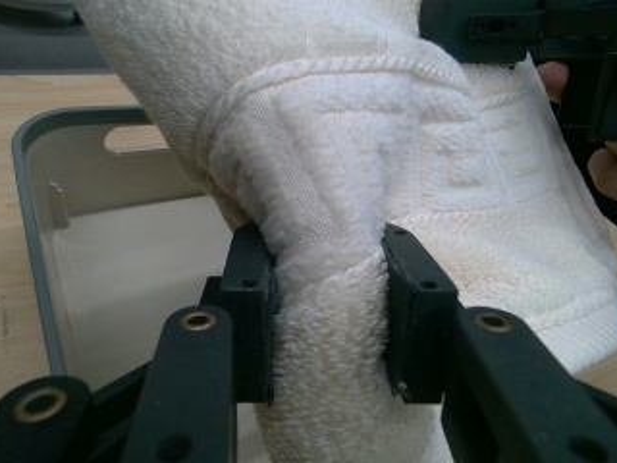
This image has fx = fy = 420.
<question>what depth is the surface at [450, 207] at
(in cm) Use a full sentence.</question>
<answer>The distance from the camera to the surface at [450, 207] is 13.0 centimetres.</answer>
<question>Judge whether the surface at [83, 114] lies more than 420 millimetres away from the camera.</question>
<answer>no</answer>
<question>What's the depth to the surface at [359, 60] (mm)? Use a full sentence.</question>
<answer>The distance between the lens and the surface at [359, 60] is 101 millimetres.</answer>
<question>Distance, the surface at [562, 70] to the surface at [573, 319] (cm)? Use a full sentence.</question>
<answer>The direct distance between the surface at [562, 70] and the surface at [573, 319] works out to 13.2 centimetres.</answer>
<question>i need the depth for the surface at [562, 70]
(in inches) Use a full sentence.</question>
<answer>The surface at [562, 70] lies at roughly 8.1 inches from the camera.</answer>
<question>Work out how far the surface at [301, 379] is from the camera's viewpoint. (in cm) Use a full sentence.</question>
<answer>The surface at [301, 379] has a depth from the camera of 8.3 centimetres.</answer>
